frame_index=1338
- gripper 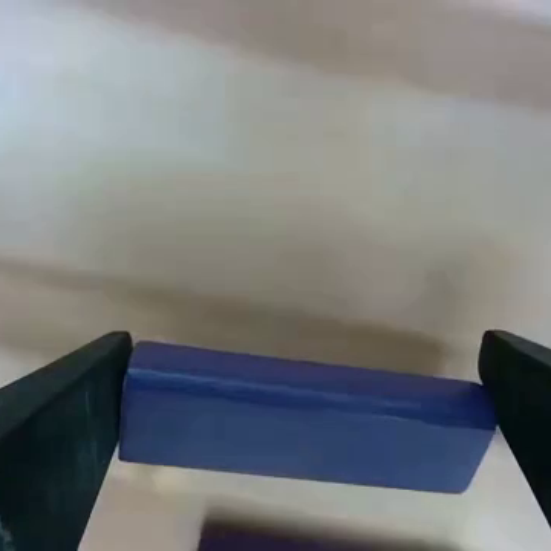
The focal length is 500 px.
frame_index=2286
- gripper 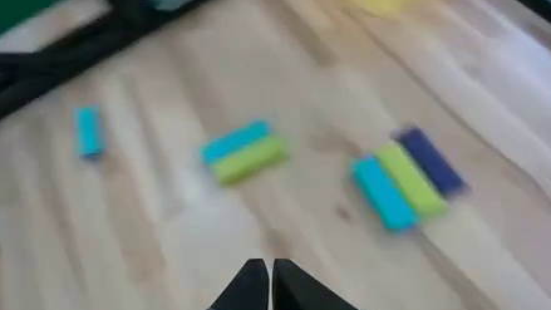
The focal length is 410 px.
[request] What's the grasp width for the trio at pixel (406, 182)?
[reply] 7.8 cm
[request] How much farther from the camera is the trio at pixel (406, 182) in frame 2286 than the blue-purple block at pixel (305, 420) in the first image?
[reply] 25.8 cm
